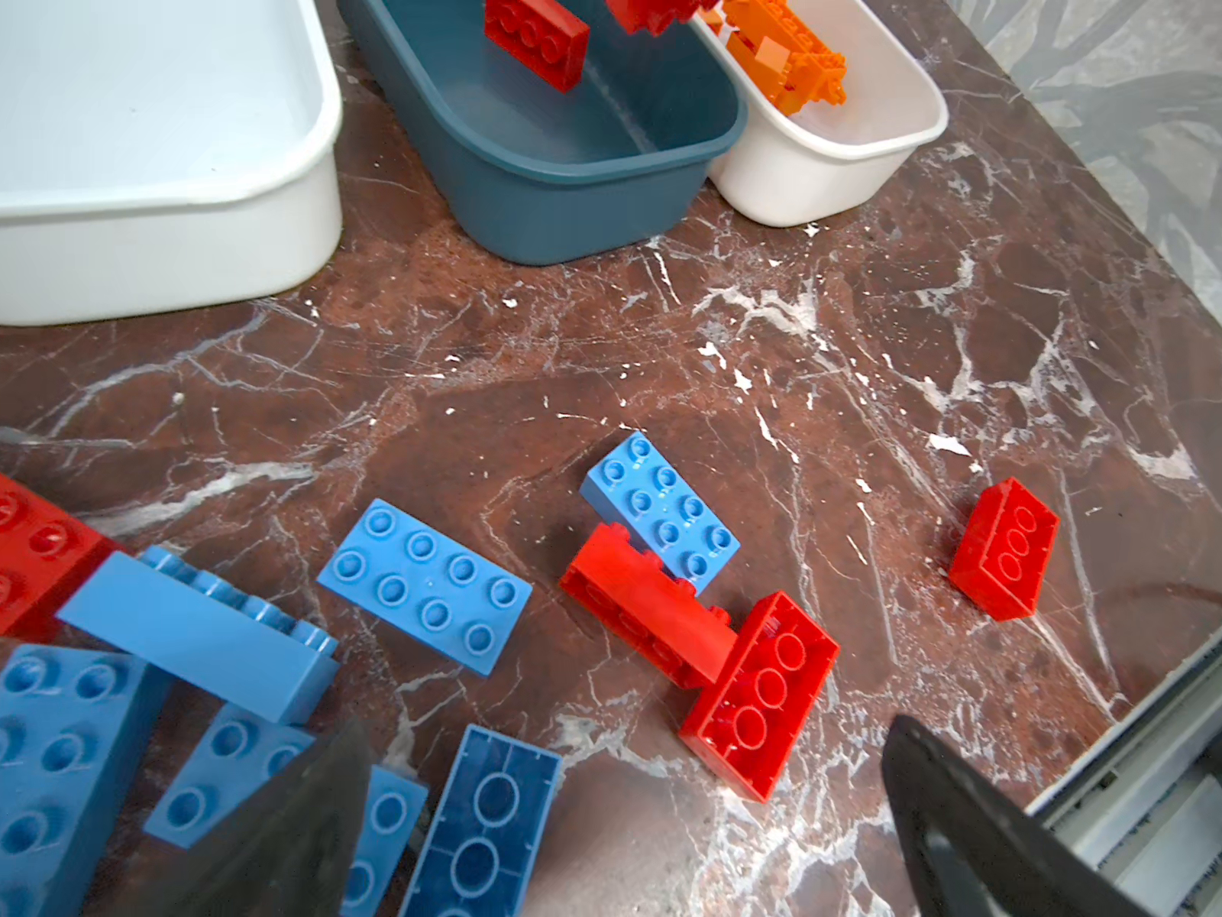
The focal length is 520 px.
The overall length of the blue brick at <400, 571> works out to 6.3 cm.
